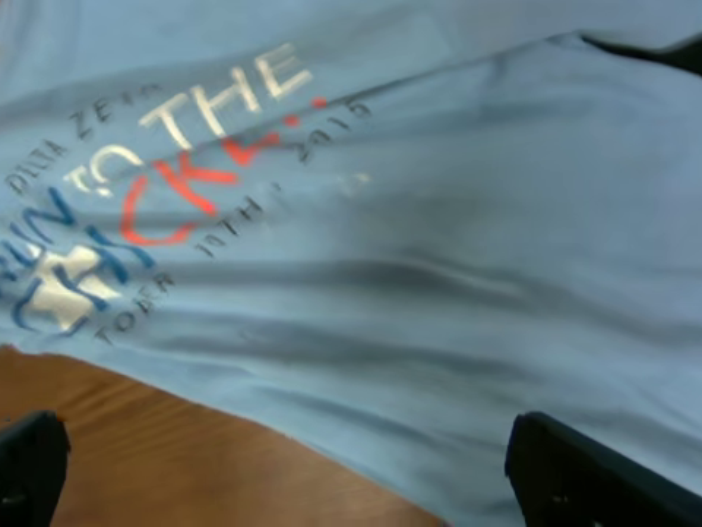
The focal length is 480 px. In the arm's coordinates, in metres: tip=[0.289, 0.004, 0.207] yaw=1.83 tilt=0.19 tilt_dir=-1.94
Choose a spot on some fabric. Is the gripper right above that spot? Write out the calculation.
Fabric: pixel (370, 217)
Going straight down, the gripper lands at: (343, 212)
Gap right in the image ≈ 0.017 m
Gap up in the image ≈ -0.002 m
Image right, in the arm's axes = (cos(yaw), sin(yaw)) = (cos(1.83), sin(1.83)) = (-0.256, 0.967)
Image up, in the arm's axes = (-sin(yaw), cos(yaw)) = (-0.967, -0.256)
Move = gap right × image right + gap up × image up = 0.017 × (-0.256, 0.967) + (-0.002) × (-0.967, -0.256) = (-0.002, 0.017) m
Goal = tip + move = (0.289, 0.004) + (-0.002, 0.017) = (0.287, 0.021) m
Length of the move = √((-0.002)² + 0.017²) = 0.017 m
Lined up (within 0.02 m)? 0.017 < 0.02, so yes
